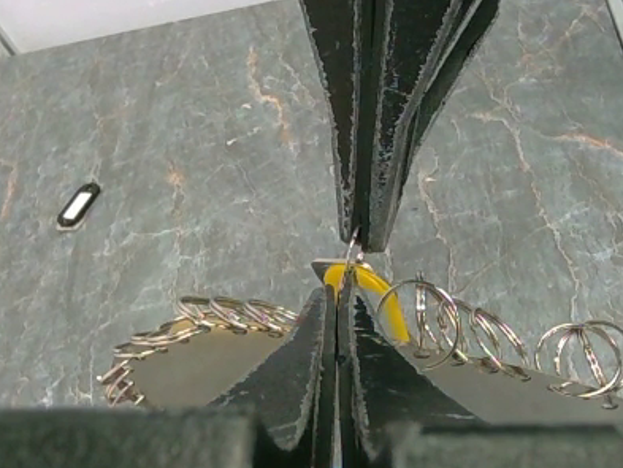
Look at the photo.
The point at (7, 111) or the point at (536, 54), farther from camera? The point at (7, 111).
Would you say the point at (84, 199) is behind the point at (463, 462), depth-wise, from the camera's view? Yep.
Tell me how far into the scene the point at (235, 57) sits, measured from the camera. 0.629 m.
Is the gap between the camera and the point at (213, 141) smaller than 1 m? Yep.
